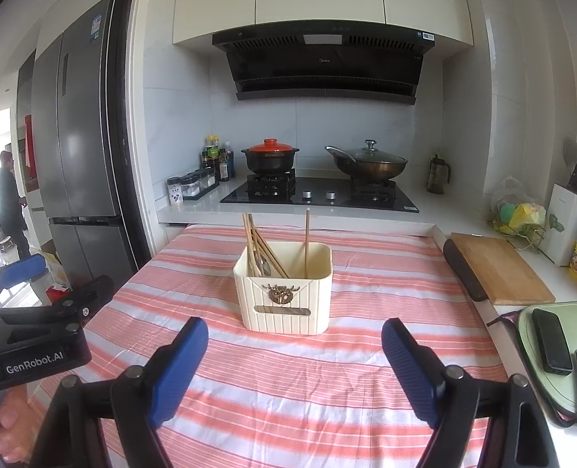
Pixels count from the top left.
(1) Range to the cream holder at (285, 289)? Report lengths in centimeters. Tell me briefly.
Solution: Maybe 39.2 cm.
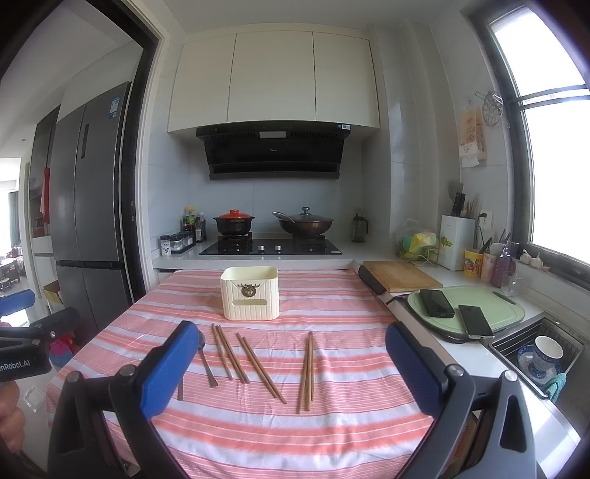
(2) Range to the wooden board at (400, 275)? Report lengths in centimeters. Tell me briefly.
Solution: Maybe 77.0 cm.
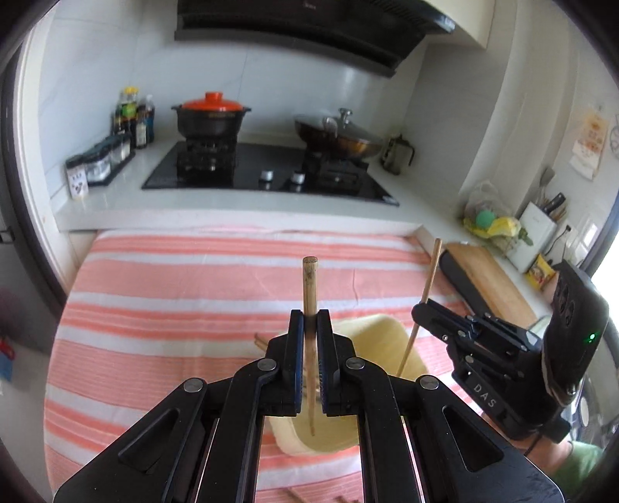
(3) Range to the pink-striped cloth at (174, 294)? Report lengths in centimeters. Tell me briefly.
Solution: Maybe 35.7 cm.
